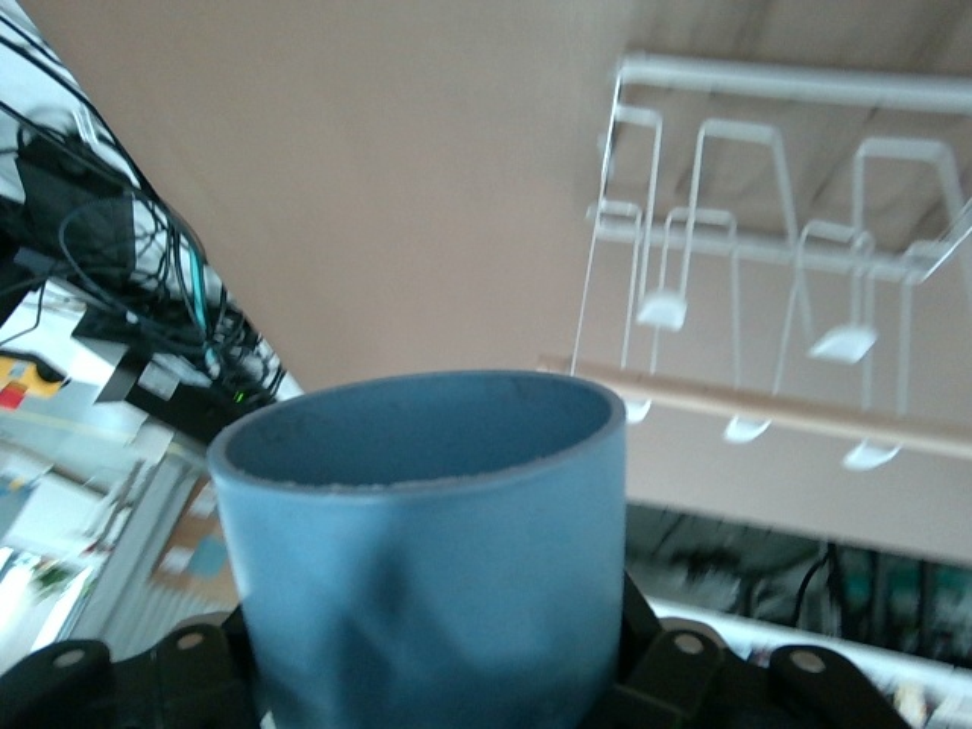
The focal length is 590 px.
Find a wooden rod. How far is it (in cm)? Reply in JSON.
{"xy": [930, 436], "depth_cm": 27.2}
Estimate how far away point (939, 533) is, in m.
0.80
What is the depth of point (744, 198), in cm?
39.1
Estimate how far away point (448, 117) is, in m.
0.39
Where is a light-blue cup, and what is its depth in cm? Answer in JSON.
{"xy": [422, 524], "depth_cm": 7.6}
